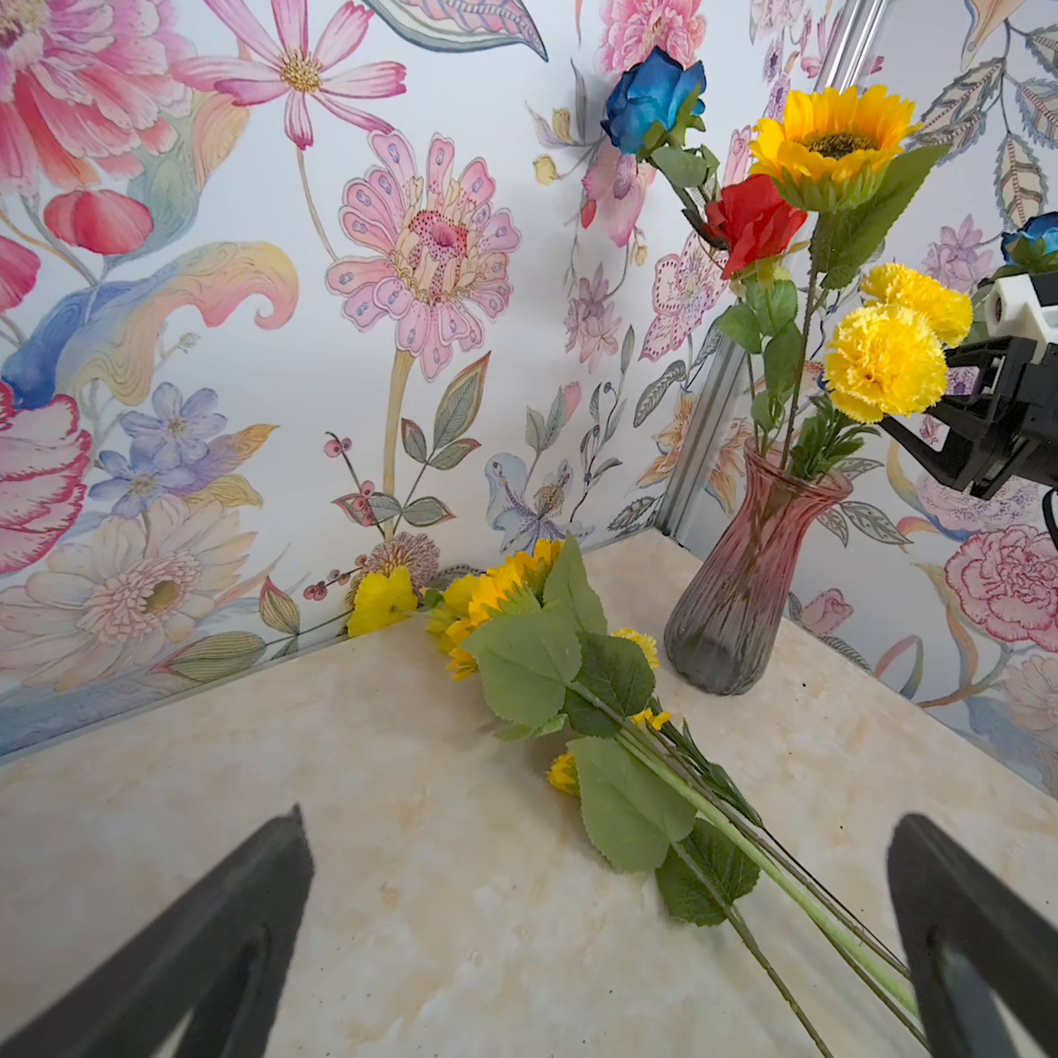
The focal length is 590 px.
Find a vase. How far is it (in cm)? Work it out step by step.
Pixel: (723, 626)
Opposite edges: (696, 687), (796, 479)
Span in pixels = sqrt((796 - 696)^2 + (687 - 479)^2) = 231 px
Physical span: about 20.9 cm
Distance = focal length * physical span / span in pixels = 590 * 20.9 / 231 = 53.4 cm
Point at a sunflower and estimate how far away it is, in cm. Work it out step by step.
Pixel: (823, 152)
Opposite edges: (787, 202), (860, 93)
Span in pixels = sqrt((860 - 787)^2 + (202 - 93)^2) = 131 px
Physical span: about 7.3 cm
Distance = focal length * physical span / span in pixels = 590 * 7.3 / 131 = 32.9 cm
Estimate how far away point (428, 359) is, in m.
0.446
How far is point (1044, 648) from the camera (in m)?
0.659
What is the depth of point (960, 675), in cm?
71.3
